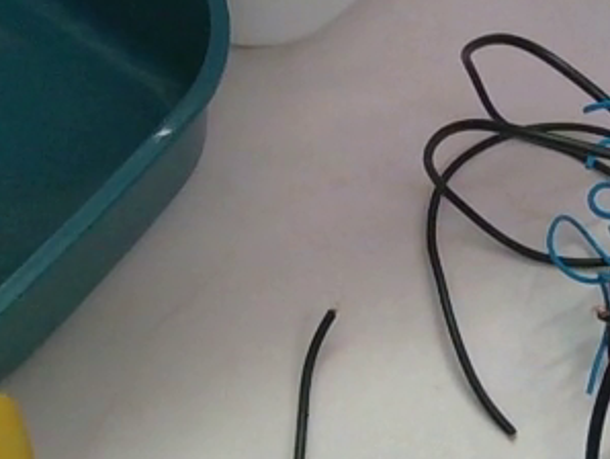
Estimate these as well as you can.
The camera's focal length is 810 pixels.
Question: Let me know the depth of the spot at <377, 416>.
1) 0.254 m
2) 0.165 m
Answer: 1)

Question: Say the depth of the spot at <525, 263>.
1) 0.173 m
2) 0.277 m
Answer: 2)

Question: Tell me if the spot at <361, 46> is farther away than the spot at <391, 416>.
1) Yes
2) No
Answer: 1)

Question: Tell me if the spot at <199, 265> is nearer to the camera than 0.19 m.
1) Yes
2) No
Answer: 2)

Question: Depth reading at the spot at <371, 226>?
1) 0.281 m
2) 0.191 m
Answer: 1)

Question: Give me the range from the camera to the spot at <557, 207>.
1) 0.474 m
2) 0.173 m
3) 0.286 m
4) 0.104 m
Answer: 3)

